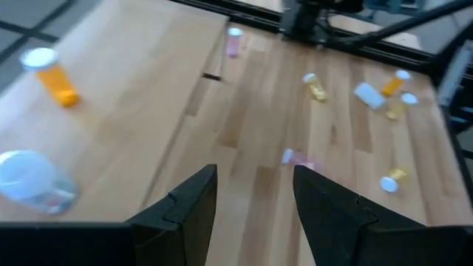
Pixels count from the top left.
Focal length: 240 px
Input: Which way should the gripper drift, left or right, to steer clear of the white bottle at column 37, row 185?
Output: Right.
Input: From the camera's view, which way, right or left, would the gripper need to slide to meet the yellow bottle at column 38, row 59?
Output: Left.
Input: Which side of the image has the yellow bottle at column 38, row 59 in it, left or right?
Output: Left.
